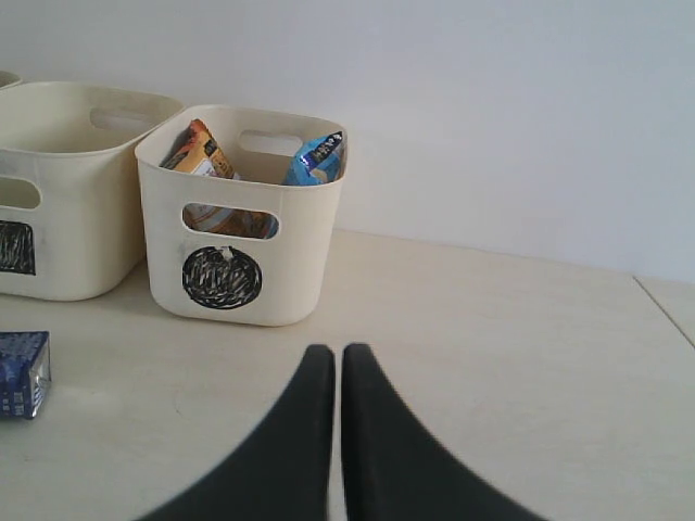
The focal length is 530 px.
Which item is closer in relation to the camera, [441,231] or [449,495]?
[449,495]

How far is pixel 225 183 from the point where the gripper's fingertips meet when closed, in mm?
313

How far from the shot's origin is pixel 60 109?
626 mm

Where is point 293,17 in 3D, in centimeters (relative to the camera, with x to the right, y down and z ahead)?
(-5.7, -24.3, 59.4)

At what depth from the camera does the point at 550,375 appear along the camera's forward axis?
480 millimetres

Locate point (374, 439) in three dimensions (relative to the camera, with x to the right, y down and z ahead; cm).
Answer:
(0.4, 2.9, 7.9)

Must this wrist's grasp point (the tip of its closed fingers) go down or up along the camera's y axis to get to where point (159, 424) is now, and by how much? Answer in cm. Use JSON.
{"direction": "down", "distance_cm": 9.7}

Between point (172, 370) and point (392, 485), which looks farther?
point (172, 370)

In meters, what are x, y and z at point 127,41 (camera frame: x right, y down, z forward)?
(-0.251, -0.226, 0.622)

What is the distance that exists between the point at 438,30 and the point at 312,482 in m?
0.589

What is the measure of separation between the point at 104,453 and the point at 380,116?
449mm

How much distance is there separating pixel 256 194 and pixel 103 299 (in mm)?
196

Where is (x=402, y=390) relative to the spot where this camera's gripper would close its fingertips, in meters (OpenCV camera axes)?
(0.047, 0.092, 0.315)

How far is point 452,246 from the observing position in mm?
701

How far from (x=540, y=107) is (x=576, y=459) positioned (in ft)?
1.265

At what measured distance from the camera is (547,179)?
2.140 ft

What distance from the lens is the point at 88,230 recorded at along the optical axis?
456 millimetres

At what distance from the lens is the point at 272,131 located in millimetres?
641

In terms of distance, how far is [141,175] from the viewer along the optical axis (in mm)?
431

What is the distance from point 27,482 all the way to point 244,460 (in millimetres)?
322

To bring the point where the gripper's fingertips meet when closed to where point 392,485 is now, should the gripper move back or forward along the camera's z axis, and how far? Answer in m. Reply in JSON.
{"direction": "back", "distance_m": 0.054}

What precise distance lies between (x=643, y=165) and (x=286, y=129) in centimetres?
42.3

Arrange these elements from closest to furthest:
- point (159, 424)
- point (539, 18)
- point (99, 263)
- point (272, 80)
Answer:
point (159, 424)
point (99, 263)
point (539, 18)
point (272, 80)

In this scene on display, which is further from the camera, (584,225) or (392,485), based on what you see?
(584,225)

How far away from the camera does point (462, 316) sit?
0.549 metres

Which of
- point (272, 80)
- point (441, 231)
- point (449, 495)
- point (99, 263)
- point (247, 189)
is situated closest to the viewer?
point (449, 495)

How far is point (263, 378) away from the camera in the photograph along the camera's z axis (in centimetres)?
42.6
